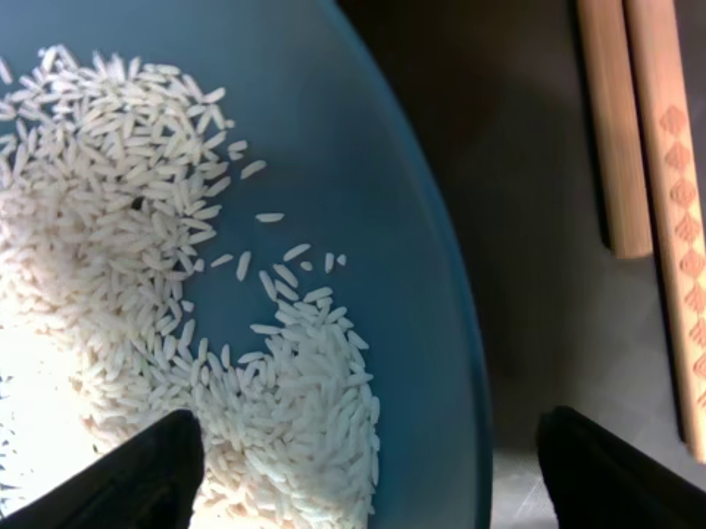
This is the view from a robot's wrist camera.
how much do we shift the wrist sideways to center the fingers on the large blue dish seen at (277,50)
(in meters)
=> 0.015 m to the left.
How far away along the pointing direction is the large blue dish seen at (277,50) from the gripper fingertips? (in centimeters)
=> 2.5 cm more.
